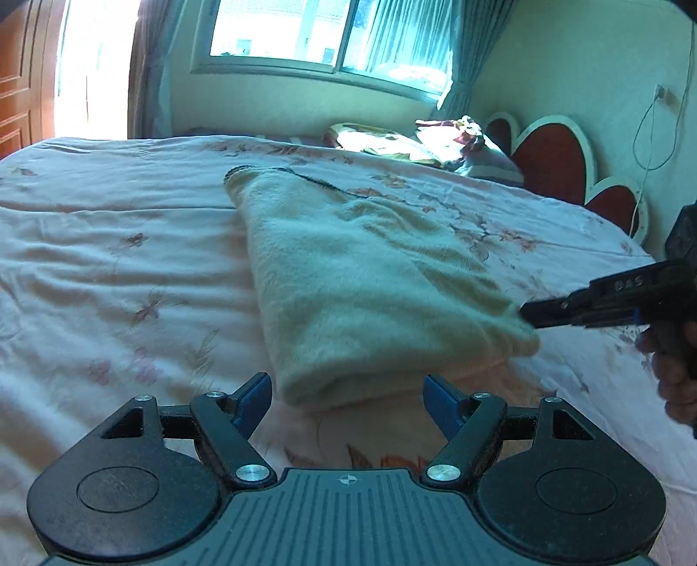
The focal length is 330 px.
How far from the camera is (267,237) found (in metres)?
0.235

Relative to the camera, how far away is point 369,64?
1.784 metres

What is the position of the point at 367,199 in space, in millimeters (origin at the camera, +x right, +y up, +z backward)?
(21, 114, -351)

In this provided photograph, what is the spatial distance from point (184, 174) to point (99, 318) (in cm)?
29.6

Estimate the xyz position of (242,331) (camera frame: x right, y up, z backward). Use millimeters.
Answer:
(-74, -21, -219)

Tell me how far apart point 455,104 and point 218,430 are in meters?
2.388

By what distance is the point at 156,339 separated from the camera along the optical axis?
0.634 ft

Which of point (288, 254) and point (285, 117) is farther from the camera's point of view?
point (285, 117)

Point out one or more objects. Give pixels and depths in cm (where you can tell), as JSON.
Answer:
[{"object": "window", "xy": [322, 34]}, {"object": "cream knitted garment", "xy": [366, 278], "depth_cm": 21.7}, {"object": "floral bed cover", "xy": [122, 261], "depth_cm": 24.0}, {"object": "red heart-shaped headboard", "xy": [553, 160], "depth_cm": 151.0}]

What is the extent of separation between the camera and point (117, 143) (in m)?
0.465

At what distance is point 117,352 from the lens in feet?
0.575

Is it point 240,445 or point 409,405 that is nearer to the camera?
point 240,445

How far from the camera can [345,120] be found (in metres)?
1.870

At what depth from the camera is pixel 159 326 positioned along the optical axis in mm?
202

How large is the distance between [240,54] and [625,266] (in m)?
2.213

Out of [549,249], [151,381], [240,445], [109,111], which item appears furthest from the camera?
[109,111]

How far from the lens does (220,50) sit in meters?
1.451

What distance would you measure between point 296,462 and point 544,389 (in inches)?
8.38
